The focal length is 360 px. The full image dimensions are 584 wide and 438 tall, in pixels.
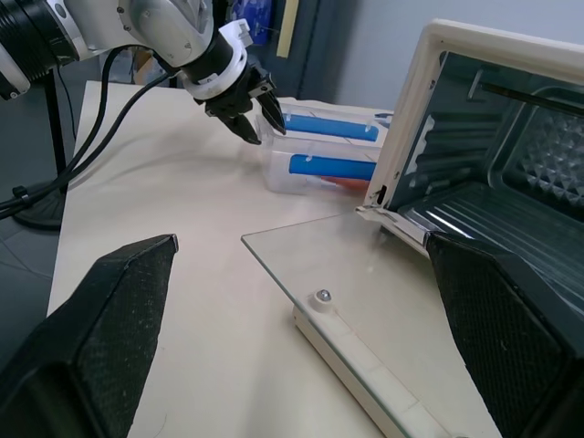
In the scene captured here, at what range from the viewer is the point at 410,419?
0.182 m

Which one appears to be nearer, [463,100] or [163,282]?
[163,282]

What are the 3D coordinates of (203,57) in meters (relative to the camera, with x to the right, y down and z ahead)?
(-0.071, -0.138, 0.306)

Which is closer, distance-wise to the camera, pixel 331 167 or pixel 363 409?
pixel 363 409

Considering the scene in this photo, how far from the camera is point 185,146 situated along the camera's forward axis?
1.524ft

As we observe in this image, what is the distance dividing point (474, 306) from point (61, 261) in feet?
0.891

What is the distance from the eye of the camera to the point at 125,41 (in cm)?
28.3

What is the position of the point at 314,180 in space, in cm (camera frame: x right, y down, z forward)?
(3.1, -4.3, 40.8)

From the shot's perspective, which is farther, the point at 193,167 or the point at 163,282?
the point at 193,167

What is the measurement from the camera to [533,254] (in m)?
0.323

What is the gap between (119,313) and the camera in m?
0.066

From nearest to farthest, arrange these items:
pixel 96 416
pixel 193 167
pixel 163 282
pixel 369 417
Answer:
pixel 96 416
pixel 163 282
pixel 369 417
pixel 193 167

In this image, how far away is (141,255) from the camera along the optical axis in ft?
0.257

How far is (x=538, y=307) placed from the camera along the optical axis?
0.061 m

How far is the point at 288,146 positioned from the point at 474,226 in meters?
0.200

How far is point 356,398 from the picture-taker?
199mm

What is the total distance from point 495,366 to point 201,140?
18.43 inches

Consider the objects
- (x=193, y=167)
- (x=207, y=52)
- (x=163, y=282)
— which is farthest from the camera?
(x=193, y=167)

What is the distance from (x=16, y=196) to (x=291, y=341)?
0.274m

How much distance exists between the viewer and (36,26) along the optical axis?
0.250 metres

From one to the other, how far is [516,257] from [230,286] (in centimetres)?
21.4

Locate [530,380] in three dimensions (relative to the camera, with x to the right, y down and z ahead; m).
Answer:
(0.042, 0.028, 0.061)

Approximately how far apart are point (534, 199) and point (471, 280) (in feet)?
1.324
